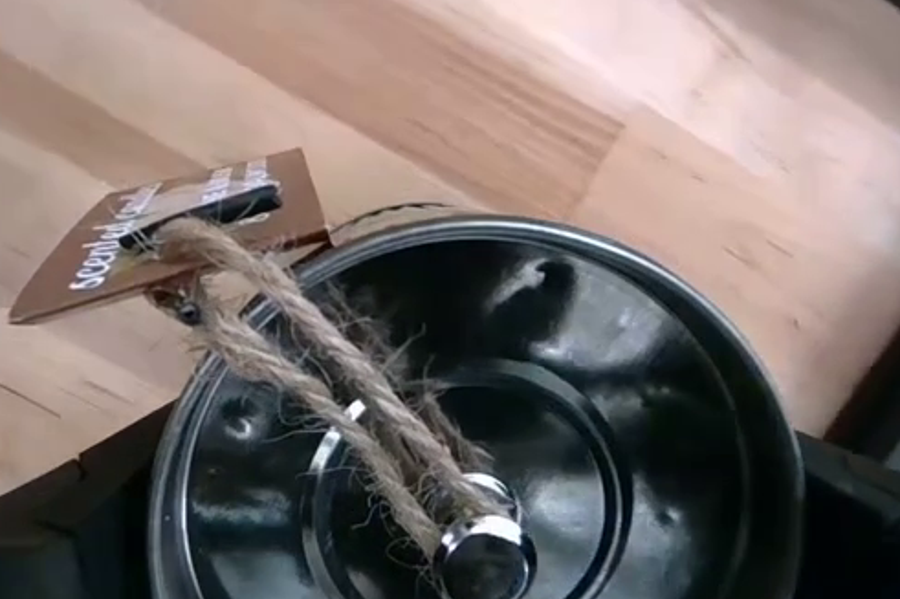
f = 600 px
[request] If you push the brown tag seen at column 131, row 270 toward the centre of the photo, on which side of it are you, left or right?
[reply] left
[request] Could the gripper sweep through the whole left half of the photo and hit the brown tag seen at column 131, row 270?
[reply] yes
